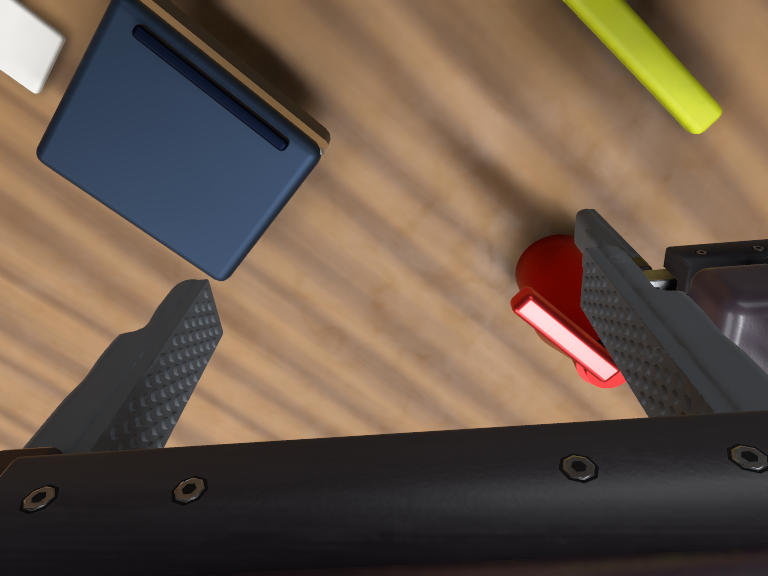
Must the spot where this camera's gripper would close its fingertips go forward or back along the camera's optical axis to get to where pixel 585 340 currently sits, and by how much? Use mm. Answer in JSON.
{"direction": "forward", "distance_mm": 146}

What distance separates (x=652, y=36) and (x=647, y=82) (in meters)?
0.03

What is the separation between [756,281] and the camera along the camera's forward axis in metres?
0.18

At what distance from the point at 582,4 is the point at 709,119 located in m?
0.12

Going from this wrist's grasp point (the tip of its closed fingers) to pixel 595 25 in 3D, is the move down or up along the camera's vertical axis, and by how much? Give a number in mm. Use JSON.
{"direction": "up", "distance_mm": 172}

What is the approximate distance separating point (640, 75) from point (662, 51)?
0.02 meters

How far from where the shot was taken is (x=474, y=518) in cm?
6.3

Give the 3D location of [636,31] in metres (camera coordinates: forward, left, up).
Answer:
(0.349, -0.164, 0.166)

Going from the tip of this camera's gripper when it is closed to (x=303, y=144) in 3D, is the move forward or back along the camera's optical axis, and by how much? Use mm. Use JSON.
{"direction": "forward", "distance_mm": 157}

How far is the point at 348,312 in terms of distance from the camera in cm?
47.7

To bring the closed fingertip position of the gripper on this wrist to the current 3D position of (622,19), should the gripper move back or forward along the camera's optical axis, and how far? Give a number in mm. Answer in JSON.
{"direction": "forward", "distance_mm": 183}

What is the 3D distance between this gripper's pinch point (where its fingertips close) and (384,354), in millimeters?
338

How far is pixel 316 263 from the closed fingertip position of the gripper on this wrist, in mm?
299

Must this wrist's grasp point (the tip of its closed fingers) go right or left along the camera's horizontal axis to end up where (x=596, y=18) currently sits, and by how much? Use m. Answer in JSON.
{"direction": "right", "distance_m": 0.133}

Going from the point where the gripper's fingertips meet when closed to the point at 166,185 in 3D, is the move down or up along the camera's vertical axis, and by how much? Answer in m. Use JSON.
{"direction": "up", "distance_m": 0.065}

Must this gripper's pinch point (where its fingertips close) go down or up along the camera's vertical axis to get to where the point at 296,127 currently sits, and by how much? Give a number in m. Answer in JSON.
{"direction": "up", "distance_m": 0.097}

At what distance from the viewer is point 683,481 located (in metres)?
0.07

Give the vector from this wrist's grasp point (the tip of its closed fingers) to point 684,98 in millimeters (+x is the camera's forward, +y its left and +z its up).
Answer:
(203, -201, 130)

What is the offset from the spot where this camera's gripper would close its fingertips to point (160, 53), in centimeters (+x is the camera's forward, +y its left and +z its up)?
(12.8, 12.5, 12.8)

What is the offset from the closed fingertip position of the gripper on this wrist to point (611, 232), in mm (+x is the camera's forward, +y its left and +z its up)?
(99, -107, 28)
